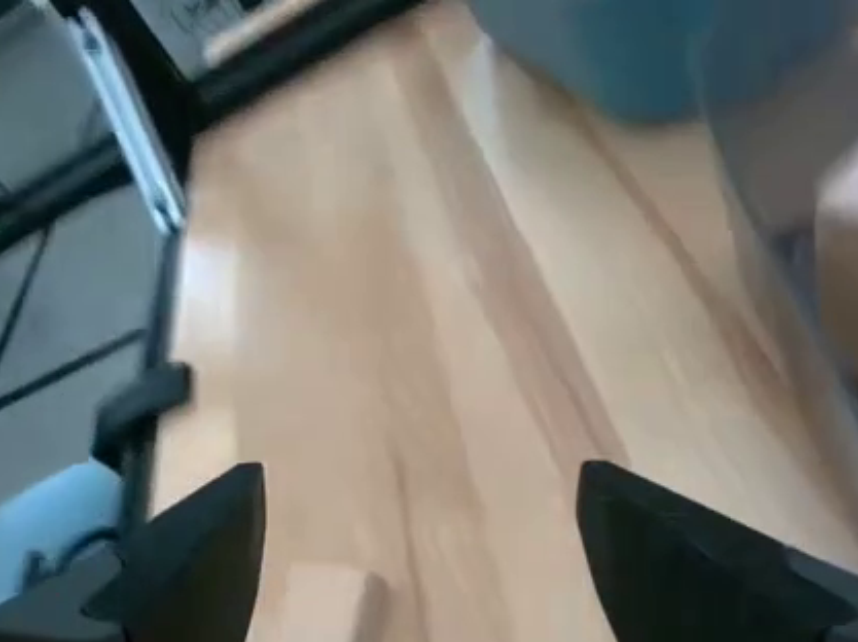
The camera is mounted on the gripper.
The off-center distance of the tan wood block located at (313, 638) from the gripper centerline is 2.3 cm to the left.
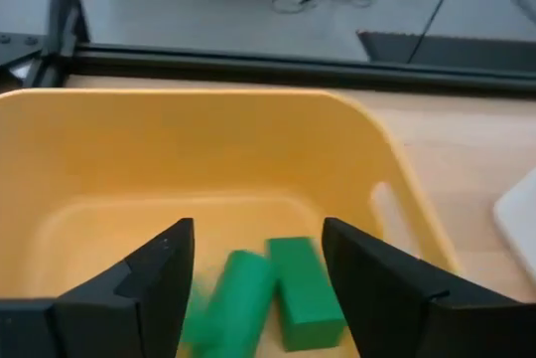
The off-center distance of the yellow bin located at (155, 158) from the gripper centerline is 5.3 cm to the left.
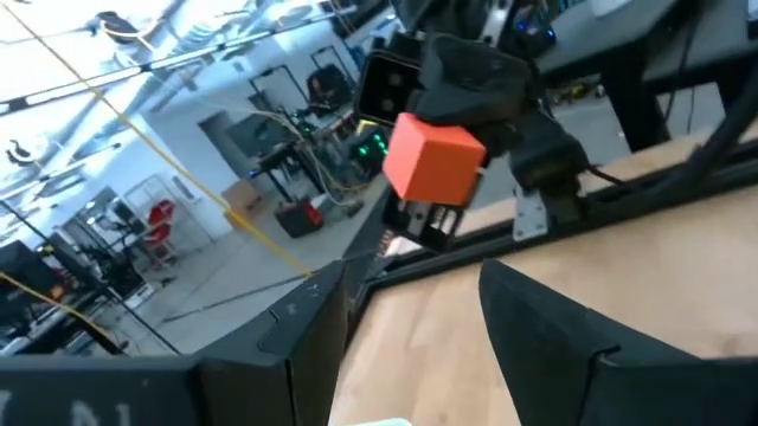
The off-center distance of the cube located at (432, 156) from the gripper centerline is 1.0 cm to the right.
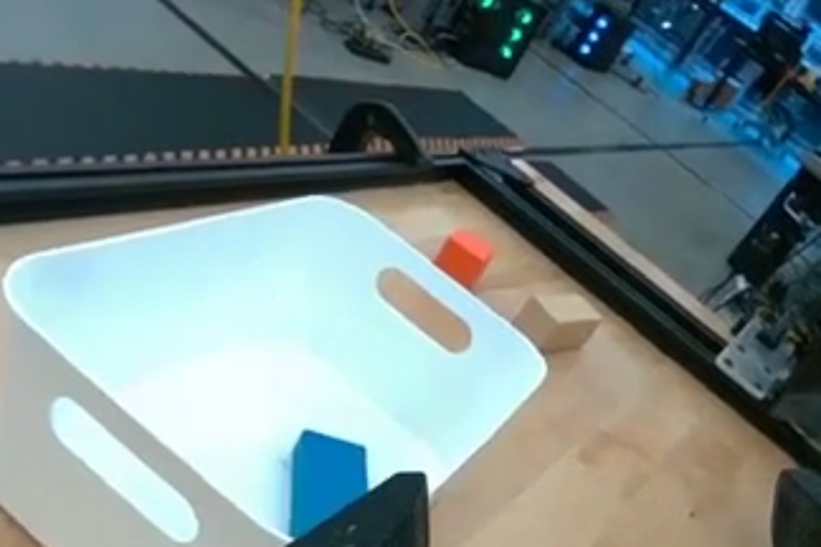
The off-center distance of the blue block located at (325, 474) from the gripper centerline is 9.1 cm to the left.
